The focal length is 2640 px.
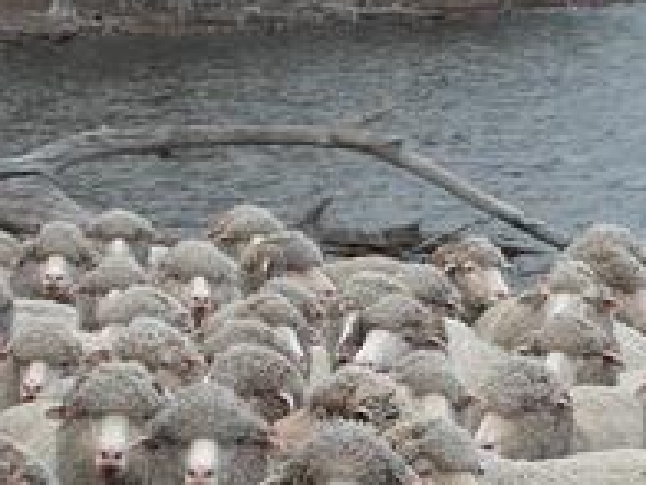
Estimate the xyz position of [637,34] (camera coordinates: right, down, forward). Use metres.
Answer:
(6.87, -4.55, 57.38)

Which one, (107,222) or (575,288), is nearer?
(575,288)

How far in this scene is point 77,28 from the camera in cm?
4972

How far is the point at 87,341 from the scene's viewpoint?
11.3 metres

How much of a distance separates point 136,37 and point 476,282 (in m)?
36.5

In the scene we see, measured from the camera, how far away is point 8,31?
47494 mm

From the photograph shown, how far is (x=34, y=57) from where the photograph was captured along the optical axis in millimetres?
45681

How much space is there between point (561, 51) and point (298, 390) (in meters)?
41.9

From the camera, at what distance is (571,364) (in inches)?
447

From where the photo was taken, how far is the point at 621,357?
1174 cm

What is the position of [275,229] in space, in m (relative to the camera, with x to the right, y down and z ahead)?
(-0.28, -0.08, 15.69)

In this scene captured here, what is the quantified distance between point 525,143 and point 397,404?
25.4 m

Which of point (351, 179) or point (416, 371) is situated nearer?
point (416, 371)

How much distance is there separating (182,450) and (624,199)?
20.1 metres

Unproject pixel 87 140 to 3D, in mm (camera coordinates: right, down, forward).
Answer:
(-1883, -821, 21445)

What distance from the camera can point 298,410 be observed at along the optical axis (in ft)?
30.7

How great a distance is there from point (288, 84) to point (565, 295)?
28677 millimetres

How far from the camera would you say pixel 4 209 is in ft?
61.4

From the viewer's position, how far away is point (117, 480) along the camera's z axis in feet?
29.6

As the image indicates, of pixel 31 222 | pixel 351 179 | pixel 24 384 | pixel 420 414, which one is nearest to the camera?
pixel 420 414

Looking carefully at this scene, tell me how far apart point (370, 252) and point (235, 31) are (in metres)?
35.1

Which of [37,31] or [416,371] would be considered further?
[37,31]

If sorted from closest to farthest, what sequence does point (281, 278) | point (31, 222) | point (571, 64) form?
point (281, 278) < point (31, 222) < point (571, 64)
